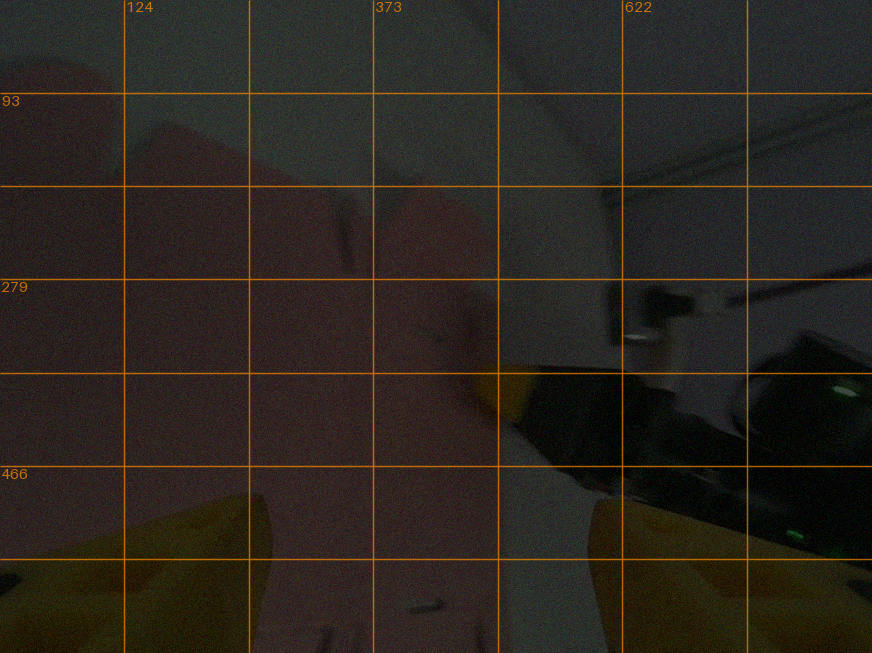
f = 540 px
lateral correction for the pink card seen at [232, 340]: left 3.2 inches
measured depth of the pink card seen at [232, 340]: 8.2 inches
